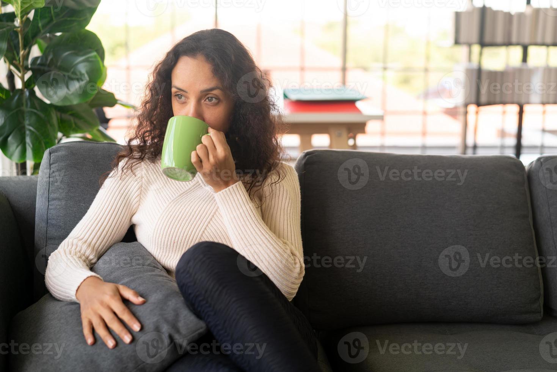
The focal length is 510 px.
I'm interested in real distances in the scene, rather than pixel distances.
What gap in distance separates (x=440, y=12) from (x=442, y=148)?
1687 millimetres

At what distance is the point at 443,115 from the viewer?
8.11 metres

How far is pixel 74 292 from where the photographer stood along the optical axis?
1.07 metres

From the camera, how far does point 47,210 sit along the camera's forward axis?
1.33m

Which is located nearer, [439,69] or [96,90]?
[96,90]

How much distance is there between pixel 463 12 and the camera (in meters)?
4.12

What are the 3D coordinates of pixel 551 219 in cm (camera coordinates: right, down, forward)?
(80, 10, 151)

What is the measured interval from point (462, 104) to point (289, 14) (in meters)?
2.08

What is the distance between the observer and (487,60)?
378 inches

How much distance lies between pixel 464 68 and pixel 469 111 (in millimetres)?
2306

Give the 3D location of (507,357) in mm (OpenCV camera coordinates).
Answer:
(555, 415, 1247)

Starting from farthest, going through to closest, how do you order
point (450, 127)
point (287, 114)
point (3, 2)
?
1. point (450, 127)
2. point (287, 114)
3. point (3, 2)

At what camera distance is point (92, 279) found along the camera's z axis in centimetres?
107

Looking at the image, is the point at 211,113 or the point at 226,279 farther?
the point at 211,113

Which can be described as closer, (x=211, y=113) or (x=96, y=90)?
(x=211, y=113)

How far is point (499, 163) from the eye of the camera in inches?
60.5

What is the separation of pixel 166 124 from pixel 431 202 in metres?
0.78

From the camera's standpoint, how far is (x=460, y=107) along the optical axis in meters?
5.16

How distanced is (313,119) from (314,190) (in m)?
1.18

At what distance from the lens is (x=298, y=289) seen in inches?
56.3

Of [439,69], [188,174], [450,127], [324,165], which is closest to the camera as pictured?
[188,174]

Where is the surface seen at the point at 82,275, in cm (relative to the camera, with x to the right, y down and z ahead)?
(-41, 19, 108)

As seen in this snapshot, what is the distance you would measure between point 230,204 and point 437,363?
0.61m
